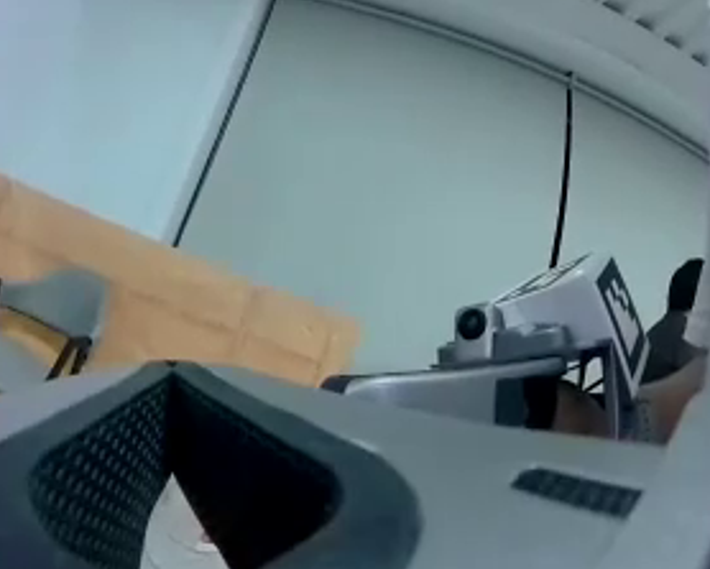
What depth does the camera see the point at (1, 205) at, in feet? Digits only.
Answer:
3.7
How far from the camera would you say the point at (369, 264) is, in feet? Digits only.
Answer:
5.9
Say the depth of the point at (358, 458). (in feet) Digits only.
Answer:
0.3
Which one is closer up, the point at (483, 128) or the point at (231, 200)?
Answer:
point at (231, 200)
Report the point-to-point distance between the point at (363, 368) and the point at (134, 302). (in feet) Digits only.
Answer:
3.3
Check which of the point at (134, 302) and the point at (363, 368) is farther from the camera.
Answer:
point at (363, 368)
